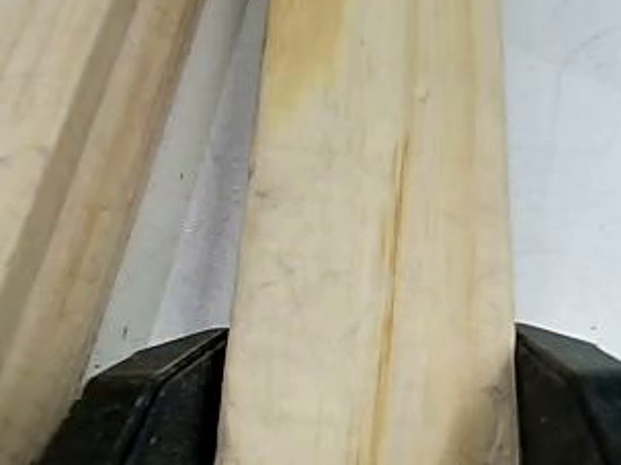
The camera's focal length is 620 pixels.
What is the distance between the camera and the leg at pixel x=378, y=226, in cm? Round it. I'd estimate 9 cm.
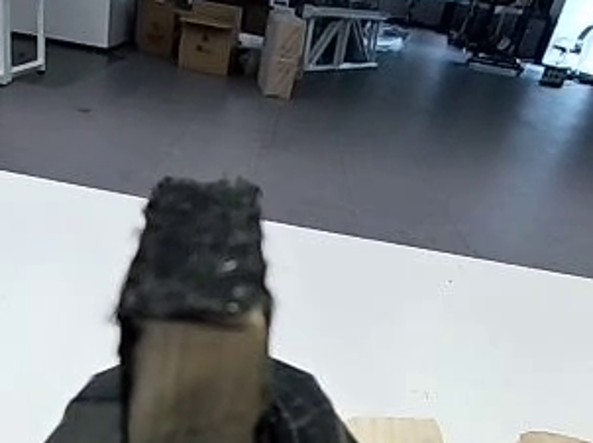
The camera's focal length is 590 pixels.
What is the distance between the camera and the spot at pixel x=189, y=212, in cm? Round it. I'd estimate 7 cm.
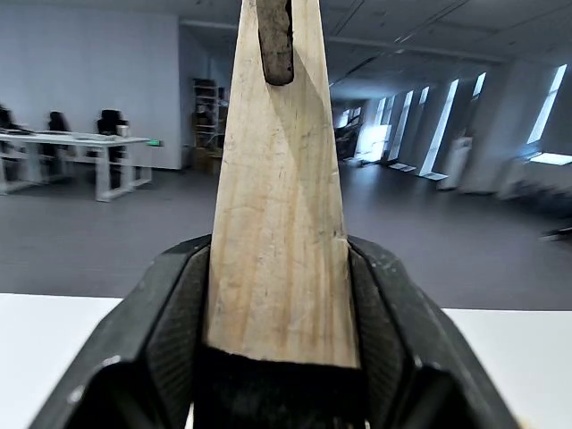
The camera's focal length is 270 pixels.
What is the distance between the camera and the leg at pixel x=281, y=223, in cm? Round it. I'd estimate 8 cm.
